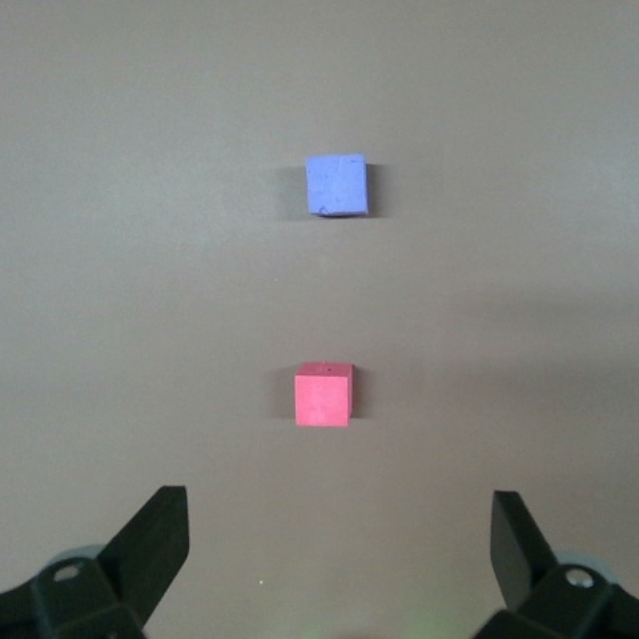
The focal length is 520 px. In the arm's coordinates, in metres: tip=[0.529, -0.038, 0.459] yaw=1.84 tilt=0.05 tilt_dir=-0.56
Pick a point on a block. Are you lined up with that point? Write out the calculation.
Block: at (337, 192)
Spot straight below the gripper: (378, 330)
Error right in the picture ~ -0.040 m
Error up in the picture ~ 0.157 m
Picture right, in the arm's axes = (cos(yaw), sin(yaw)) = (cos(1.84), sin(1.84)) = (-0.266, 0.964)
Picture up, in the arm's axes = (-sin(yaw), cos(yaw)) = (-0.964, -0.266)
Move = error right * picture right + error up * picture up = -0.040 * (-0.266, 0.964) + 0.157 * (-0.964, -0.266) = (-0.141, -0.080) m
Goal = tip + move = (0.529, -0.038) + (-0.141, -0.080) = (0.388, -0.118) m
Length of the move = sqrt((-0.141)**2 + (-0.080)**2) = 0.162 m
Lined up (within 0.02 m)? 0.162 >= 0.02, so no
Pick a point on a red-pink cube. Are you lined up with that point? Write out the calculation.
Red-pink cube: at (322, 382)
Spot straight below the gripper: (378, 330)
Error right in the picture ~ -0.062 m
Error up in the picture ~ -0.050 m
Picture right, in the arm's axes = (cos(yaw), sin(yaw)) = (cos(1.84), sin(1.84)) = (-0.266, 0.964)
Picture up, in the arm's axes = (-sin(yaw), cos(yaw)) = (-0.964, -0.266)
Move = error right * picture right + error up * picture up = -0.062 * (-0.266, 0.964) + (-0.050) * (-0.964, -0.266) = (0.065, -0.046) m
Goal = tip + move = (0.529, -0.038) + (0.065, -0.046) = (0.594, -0.084) m
Length of the move = sqrt(0.065**2 + (-0.046)**2) = 0.080 m
Lined up (within 0.02 m)? 0.080 >= 0.02, so no
